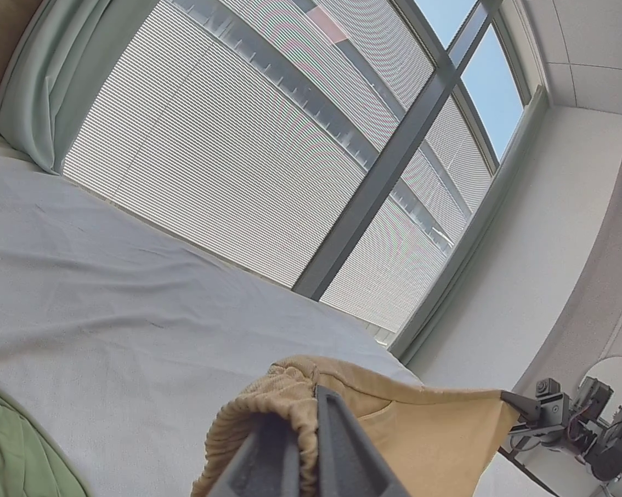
### For this image, determine the depth of pixel 167,175. [millimetres] No need to be exact. Number only.
1012

### what's the real distance pixel 354,177 to pixel 167,175
[millimetres] No need to be exact. Number only.
966

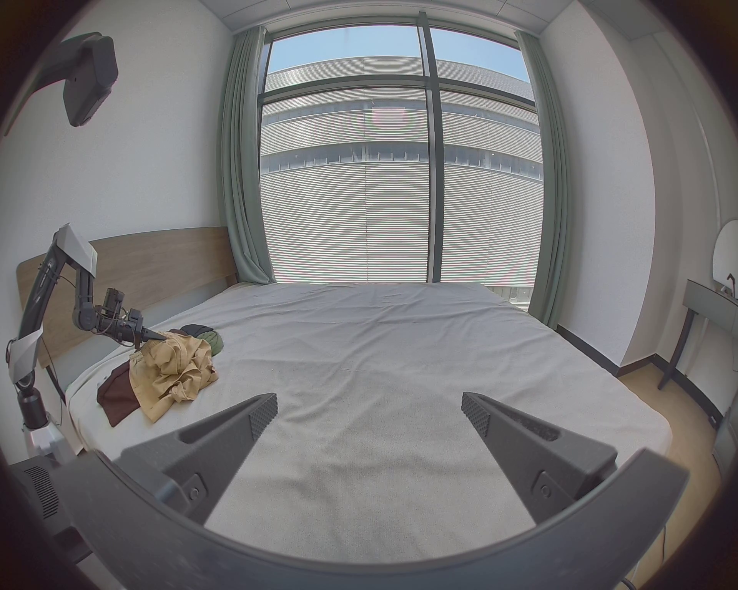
### For this image, determine the depth of pixel 411,217. [millimetres] No need to be exact. Number only.
1464

### what's the real distance pixel 302,410 to pixel 533,222
[millimetres] No need to be exact. Number only.
1917

